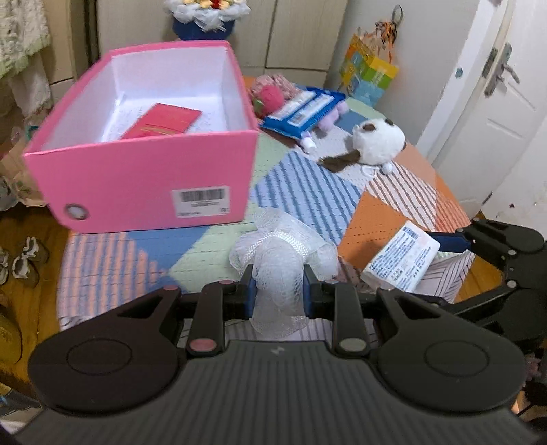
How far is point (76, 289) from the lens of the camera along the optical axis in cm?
17.6

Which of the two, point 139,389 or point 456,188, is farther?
point 456,188

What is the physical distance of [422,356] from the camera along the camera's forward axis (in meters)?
0.048

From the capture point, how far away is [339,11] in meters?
0.888

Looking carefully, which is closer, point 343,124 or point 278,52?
point 343,124

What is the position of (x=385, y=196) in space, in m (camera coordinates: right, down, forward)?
(0.157, -0.020, 0.340)

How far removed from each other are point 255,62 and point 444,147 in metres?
0.854

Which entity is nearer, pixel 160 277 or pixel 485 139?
pixel 160 277

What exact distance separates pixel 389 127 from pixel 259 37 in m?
0.858

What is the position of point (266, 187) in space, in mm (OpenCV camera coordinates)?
(-11, -28, 307)

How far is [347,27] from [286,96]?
0.919m

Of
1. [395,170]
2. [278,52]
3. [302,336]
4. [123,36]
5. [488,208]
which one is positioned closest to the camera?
[302,336]

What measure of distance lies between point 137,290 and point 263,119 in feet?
1.064

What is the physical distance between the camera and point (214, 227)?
0.841 ft

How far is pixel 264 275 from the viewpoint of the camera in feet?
0.467

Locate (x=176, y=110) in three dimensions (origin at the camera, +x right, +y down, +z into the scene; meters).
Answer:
(-0.160, -0.162, 0.368)

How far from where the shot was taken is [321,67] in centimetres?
112.2

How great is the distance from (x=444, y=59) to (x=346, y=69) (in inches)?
16.74

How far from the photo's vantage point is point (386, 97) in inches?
33.04

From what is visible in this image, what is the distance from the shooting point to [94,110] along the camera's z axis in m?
0.272

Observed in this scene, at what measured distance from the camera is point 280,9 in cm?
81.6

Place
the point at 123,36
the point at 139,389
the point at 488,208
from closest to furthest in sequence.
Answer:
1. the point at 139,389
2. the point at 123,36
3. the point at 488,208

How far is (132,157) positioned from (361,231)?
0.818ft
